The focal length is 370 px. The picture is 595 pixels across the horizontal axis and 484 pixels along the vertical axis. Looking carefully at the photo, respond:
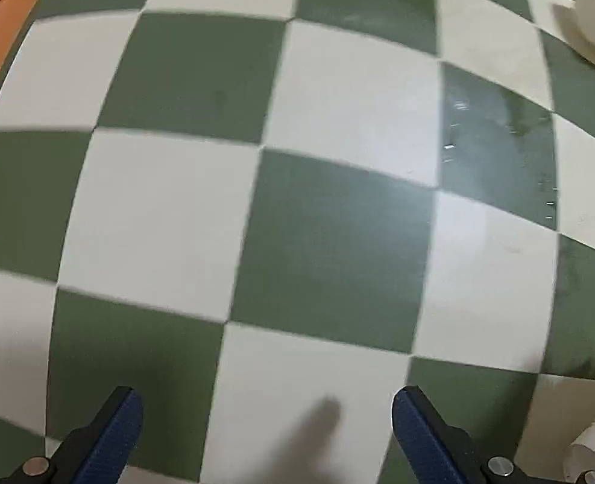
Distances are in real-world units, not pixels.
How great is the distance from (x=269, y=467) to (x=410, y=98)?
0.631 feet

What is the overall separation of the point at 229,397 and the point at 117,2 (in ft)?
0.760

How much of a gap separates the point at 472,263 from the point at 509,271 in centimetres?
2.4

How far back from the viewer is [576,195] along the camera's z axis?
0.586ft

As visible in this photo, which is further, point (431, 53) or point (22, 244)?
point (431, 53)

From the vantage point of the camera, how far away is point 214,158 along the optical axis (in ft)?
0.531

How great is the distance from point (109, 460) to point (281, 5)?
0.220m

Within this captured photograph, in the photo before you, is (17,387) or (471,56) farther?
(471,56)

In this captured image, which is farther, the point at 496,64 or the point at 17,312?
the point at 496,64

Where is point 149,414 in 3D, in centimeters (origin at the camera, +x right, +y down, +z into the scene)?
(-6.7, 7.7, 14.4)

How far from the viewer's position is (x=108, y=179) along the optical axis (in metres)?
0.157

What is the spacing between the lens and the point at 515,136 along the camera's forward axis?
0.178 meters

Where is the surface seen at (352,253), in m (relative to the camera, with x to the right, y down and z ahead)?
(0.024, 0.005, 0.161)

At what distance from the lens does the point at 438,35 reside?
183mm

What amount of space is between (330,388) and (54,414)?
0.451ft

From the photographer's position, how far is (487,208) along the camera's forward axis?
170 millimetres

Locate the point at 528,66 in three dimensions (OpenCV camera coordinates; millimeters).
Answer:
(152, -119, 188)

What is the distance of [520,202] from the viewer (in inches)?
6.81

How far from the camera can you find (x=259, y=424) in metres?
0.148

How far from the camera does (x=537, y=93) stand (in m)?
0.185

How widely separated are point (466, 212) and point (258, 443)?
0.147 metres
